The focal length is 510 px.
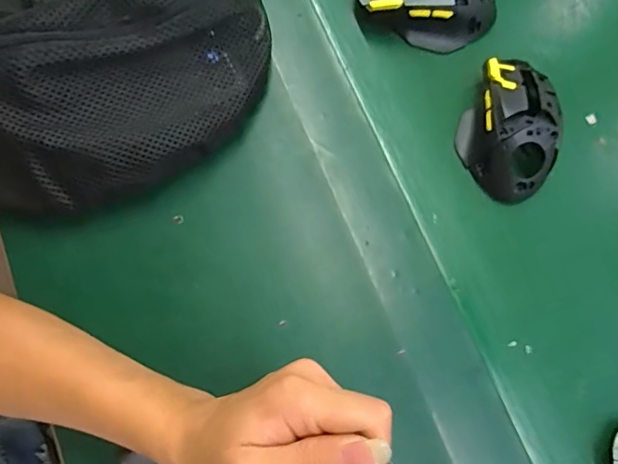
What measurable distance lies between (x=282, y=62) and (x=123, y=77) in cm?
13.1

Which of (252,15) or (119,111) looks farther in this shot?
(252,15)

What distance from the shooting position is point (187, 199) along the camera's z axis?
394 millimetres

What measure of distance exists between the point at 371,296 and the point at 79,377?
0.208 metres

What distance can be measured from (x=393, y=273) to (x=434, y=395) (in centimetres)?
9.2

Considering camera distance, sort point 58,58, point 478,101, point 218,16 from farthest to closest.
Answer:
1. point 478,101
2. point 218,16
3. point 58,58

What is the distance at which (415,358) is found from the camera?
1.204 ft

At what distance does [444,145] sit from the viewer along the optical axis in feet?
1.401

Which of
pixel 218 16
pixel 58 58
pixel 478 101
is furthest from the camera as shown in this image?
pixel 478 101

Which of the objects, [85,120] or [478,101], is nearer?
[85,120]

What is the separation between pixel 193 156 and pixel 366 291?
6.45 inches

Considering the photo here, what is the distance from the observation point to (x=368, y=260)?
38.2 cm

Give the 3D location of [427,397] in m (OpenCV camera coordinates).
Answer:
(0.084, 0.118, 0.358)

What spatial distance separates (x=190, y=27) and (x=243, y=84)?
5.4 centimetres

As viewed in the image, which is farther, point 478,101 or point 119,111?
point 478,101

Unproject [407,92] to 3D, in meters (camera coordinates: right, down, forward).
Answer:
(0.081, -0.115, 0.443)

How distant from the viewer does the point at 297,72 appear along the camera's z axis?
43.0 centimetres

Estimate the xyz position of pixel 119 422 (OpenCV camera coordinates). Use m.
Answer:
(-0.105, 0.106, 0.267)

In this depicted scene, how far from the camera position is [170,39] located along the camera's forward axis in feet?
1.227

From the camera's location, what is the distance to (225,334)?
372 mm

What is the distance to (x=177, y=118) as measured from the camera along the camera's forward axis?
0.374 meters

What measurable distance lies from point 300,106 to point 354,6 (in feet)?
0.379

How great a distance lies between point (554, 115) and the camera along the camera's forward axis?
0.414 meters
